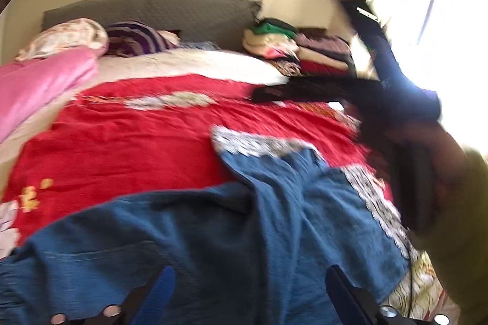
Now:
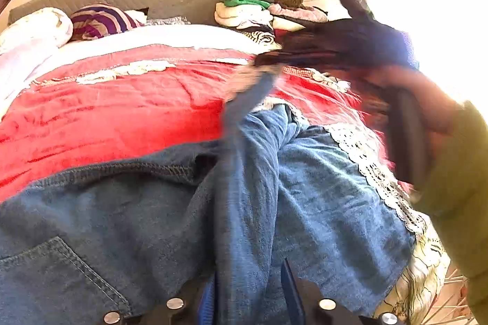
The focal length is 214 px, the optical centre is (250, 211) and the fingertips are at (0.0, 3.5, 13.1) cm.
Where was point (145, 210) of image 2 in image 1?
[213, 229]
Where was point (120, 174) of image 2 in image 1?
[190, 200]
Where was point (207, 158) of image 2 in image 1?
[254, 193]
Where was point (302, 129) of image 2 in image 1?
[323, 171]
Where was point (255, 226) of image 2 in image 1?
[288, 244]
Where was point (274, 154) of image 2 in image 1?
[299, 192]
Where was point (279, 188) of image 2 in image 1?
[302, 218]
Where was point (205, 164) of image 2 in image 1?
[253, 198]
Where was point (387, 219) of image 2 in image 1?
[386, 246]
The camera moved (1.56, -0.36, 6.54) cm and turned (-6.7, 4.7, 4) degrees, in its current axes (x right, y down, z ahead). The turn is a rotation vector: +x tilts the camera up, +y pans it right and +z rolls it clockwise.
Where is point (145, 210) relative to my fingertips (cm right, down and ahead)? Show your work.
Same point in image 1: (213, 229)
Lens distortion: too large to triangulate
Depth ≈ 12.0 cm
Right of the camera ≈ -6.4 cm
Down from the camera ≈ -0.1 cm
Offset = (right, down, depth) - fingertips = (-6.4, -0.1, 12.0) - (0.0, 3.5, 13.1) = (-6.4, -3.6, -1.1) cm
Is that point where the fingertips would close? no
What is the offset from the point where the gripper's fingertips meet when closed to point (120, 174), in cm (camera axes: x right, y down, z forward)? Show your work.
Same point in image 1: (190, 200)
Lens distortion: too large to triangulate
Depth ≈ 12.3 cm
Right of the camera ≈ -8.8 cm
Down from the camera ≈ -2.5 cm
Offset = (right, down, depth) - fingertips = (-8.8, -2.5, 12.3) - (0.0, 3.5, 13.1) = (-8.8, -6.0, -0.8) cm
Is that point where the fingertips would close? no
